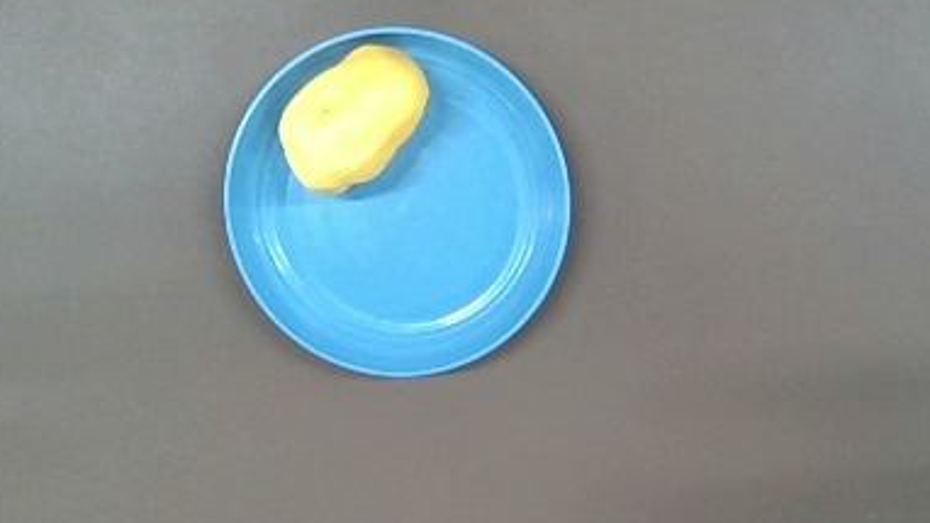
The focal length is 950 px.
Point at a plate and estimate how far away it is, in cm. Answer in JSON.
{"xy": [407, 276], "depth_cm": 56.6}
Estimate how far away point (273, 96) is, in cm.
53.8
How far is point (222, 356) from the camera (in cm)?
58.0
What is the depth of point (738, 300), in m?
0.58
